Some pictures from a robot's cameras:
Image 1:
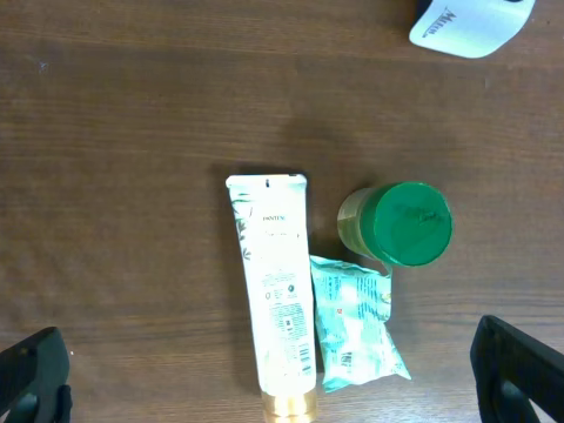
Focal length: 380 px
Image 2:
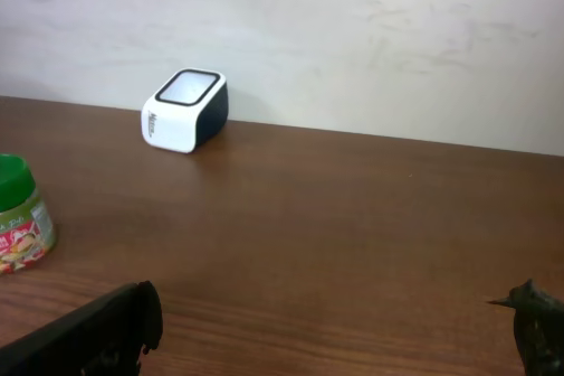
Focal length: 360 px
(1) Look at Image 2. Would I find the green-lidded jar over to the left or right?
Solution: Left
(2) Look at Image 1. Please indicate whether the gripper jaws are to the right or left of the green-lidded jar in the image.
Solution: Left
